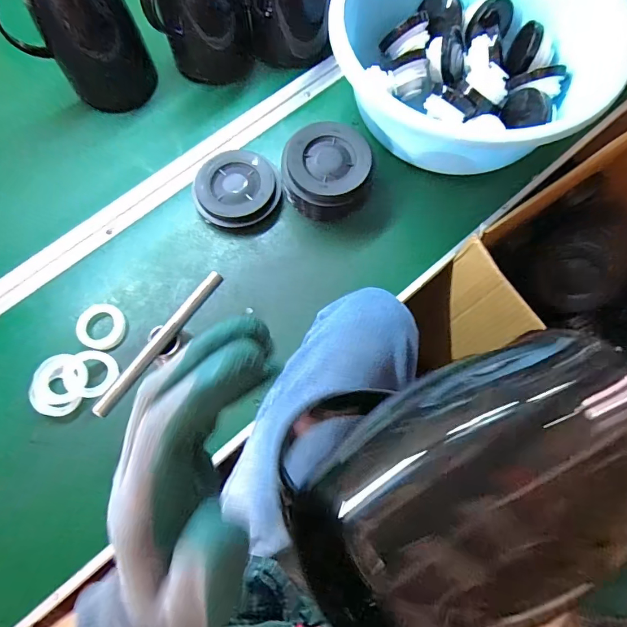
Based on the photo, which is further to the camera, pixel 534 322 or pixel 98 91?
pixel 98 91

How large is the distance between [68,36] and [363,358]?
584 mm

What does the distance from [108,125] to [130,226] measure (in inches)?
9.02

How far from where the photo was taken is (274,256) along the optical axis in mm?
581

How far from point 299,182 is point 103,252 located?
0.934 feet

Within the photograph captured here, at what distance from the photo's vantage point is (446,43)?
59.3cm

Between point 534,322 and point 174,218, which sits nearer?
point 534,322

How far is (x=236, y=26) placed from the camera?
61.4cm

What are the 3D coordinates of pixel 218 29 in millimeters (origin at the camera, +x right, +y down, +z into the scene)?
(-138, -416, 610)

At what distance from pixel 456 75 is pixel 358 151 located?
0.228 metres

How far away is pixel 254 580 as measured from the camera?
0.371 metres

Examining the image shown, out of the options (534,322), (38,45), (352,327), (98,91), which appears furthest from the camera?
(98,91)

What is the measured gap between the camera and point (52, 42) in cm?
56.1

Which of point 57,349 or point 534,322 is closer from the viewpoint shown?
point 534,322

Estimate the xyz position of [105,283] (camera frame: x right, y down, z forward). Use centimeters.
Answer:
(-27.9, -4.0, 55.9)

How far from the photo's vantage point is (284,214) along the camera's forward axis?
0.591 metres

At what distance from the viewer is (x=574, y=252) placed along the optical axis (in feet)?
2.083

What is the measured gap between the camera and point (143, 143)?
69.3cm

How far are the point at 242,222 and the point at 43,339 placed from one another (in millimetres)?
318

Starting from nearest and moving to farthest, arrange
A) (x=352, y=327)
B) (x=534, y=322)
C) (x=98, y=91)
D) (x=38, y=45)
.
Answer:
(x=352, y=327)
(x=534, y=322)
(x=38, y=45)
(x=98, y=91)

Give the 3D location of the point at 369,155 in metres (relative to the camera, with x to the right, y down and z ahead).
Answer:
(0.073, -0.206, 0.541)

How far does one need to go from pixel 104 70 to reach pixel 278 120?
0.262 metres

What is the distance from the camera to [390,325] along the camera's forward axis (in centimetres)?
40.1
